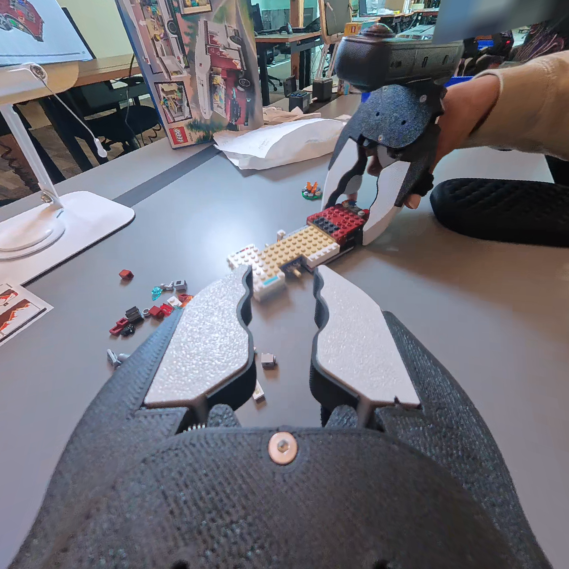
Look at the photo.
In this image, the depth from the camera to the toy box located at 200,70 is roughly 45.9 cm.
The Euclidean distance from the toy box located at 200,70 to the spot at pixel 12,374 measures 55.5 cm.
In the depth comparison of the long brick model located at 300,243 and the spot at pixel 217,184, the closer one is the long brick model located at 300,243.
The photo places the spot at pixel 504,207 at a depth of 29.2 cm.
